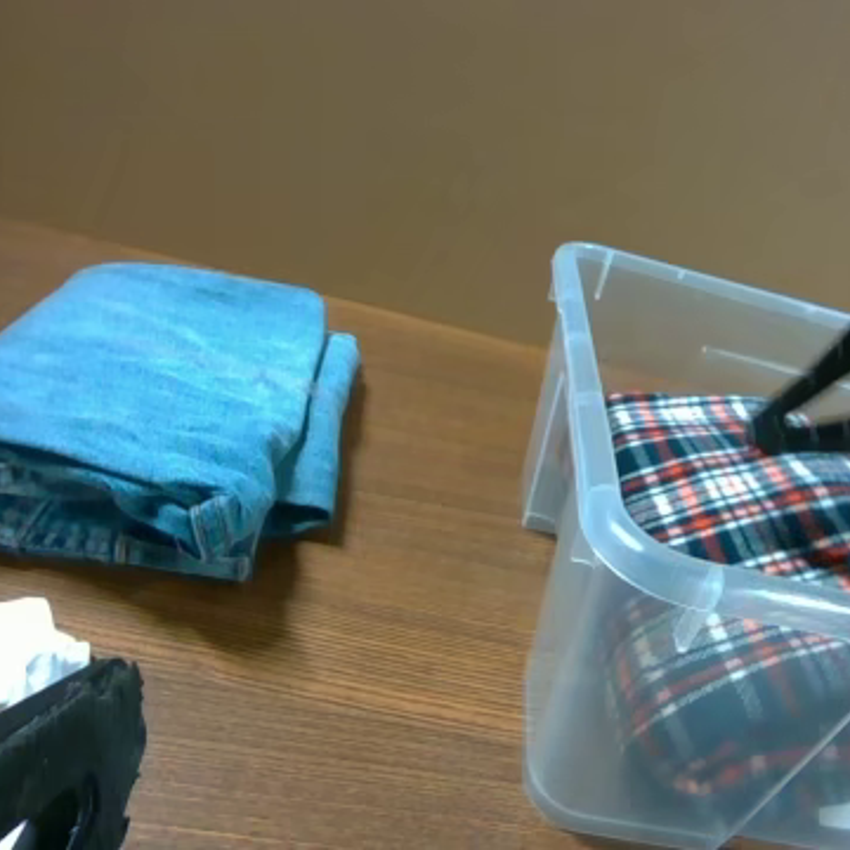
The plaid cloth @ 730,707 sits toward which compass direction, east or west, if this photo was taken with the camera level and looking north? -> east
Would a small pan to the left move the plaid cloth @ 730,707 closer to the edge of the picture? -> yes
